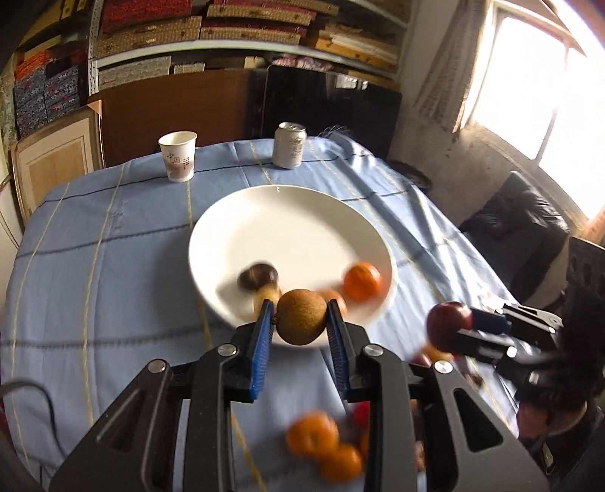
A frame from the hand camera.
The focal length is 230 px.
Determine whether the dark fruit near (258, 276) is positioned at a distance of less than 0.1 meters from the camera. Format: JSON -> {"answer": false}
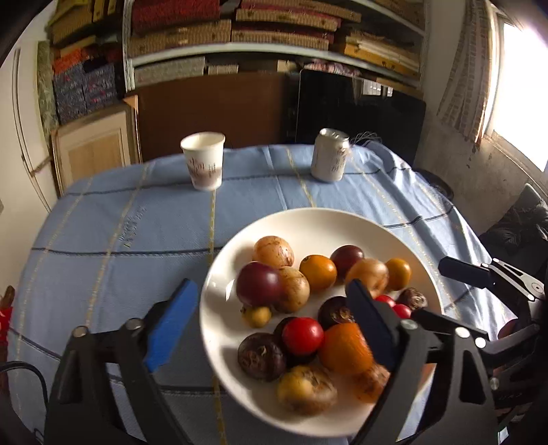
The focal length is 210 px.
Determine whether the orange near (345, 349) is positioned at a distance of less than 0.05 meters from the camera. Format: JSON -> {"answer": false}
